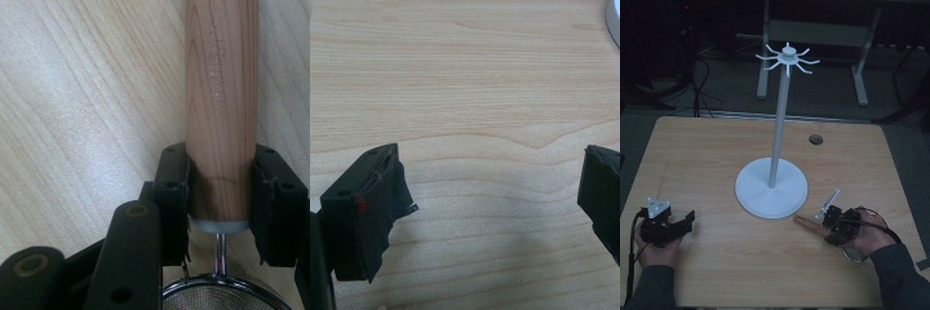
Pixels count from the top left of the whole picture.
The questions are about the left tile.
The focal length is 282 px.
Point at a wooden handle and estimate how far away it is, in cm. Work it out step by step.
Location: (221, 97)
Opposite edges: (186, 111), (256, 111)
Apparent size = 256 - 186 = 70 px
Actual size: about 2.2 cm
Depth = focal length * actual size / apparent size = 282 * 2.2 / 70 = 8.9 cm
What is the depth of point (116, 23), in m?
0.105
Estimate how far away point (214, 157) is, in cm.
8.6
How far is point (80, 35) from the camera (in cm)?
10.5
